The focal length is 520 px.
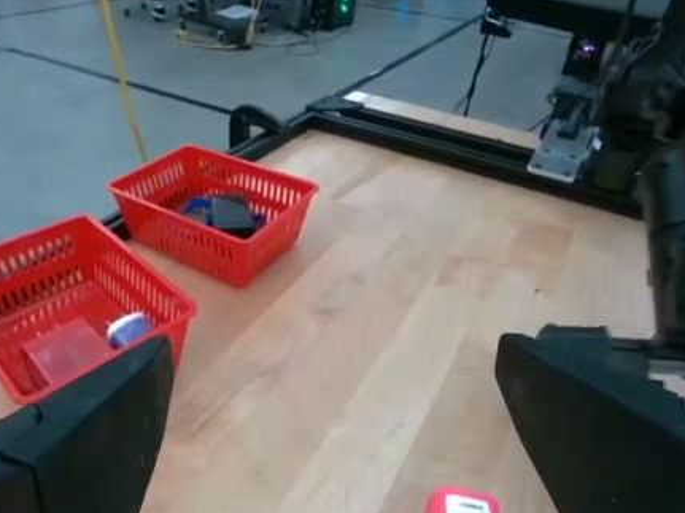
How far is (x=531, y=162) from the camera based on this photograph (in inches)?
24.69

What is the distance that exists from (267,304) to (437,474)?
179 millimetres

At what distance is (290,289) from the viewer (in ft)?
1.405

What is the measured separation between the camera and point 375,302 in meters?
0.427

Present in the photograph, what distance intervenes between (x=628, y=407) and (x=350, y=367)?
0.981 feet

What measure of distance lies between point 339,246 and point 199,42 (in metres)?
4.125

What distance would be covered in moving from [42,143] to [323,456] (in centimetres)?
262.0

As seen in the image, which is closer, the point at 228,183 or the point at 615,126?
the point at 228,183

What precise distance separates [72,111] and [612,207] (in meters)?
2.899

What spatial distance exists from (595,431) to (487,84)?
11.970ft

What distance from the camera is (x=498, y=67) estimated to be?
3.781 m

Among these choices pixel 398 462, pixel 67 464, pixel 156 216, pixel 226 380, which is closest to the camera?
pixel 67 464

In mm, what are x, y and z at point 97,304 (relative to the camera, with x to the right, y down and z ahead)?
(-192, 37, 383)

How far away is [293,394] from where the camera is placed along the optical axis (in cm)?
34.2

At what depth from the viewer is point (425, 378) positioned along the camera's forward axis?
0.368m

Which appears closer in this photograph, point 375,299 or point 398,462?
point 398,462

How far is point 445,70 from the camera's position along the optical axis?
364.7 cm

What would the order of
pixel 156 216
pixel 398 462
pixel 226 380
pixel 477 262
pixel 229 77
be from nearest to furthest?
pixel 398 462 < pixel 226 380 < pixel 156 216 < pixel 477 262 < pixel 229 77

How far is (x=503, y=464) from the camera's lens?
1.049ft

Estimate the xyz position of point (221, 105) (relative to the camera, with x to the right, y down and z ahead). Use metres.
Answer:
(-0.716, -0.889, 2.979)

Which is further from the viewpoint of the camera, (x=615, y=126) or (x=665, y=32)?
(x=615, y=126)

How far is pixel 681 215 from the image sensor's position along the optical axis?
0.296 meters

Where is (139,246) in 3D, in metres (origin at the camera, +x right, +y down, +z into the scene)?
(-0.185, -0.009, 0.449)
